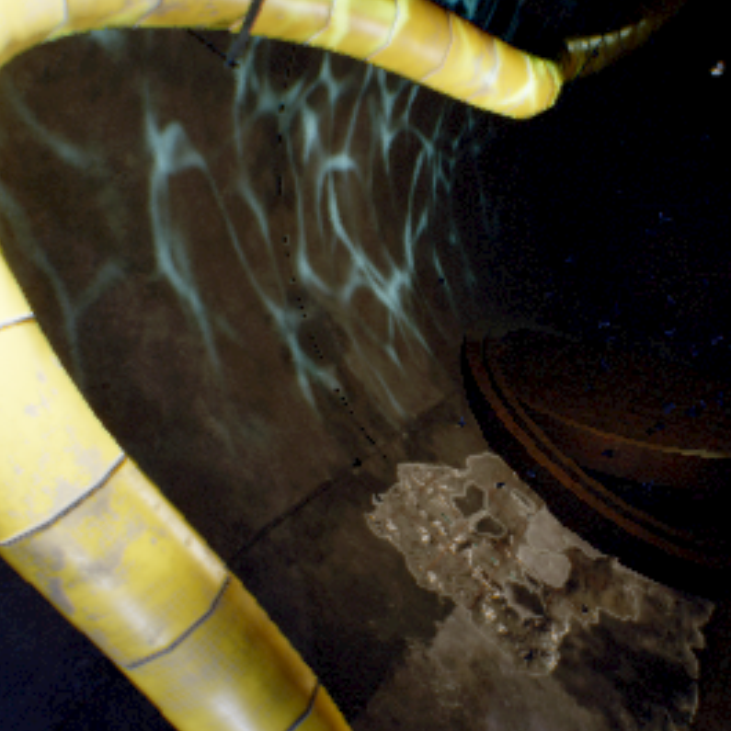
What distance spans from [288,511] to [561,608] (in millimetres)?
1863

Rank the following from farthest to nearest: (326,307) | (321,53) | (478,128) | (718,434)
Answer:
(478,128) > (718,434) > (326,307) > (321,53)

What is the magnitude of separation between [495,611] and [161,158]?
2.90 metres

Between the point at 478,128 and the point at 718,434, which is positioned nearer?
the point at 718,434

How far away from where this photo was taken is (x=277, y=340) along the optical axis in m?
5.13

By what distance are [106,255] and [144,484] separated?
180cm

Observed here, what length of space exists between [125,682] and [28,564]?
1.46m

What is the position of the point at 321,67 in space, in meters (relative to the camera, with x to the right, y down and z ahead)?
(-0.20, -1.70, 5.38)

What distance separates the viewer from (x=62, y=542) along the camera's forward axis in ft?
8.04

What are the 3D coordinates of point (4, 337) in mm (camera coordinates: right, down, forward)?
(-887, -54, 2420)

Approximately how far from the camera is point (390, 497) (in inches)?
203

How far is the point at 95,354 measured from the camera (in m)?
4.11

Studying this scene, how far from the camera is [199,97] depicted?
178 inches

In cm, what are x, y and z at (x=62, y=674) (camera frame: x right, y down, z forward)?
(-118, 126, 368)

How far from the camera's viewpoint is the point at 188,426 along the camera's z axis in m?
4.36

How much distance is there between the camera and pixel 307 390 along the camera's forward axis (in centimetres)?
521

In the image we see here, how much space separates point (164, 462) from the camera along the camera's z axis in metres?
4.23

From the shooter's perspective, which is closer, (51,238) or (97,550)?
(97,550)

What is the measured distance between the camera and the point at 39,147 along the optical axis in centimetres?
382

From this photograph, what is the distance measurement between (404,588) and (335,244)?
2.36 meters

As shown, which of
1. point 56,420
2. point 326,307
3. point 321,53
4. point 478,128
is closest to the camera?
point 56,420

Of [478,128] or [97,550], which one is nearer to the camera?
[97,550]

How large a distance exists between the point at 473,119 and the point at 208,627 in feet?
20.3
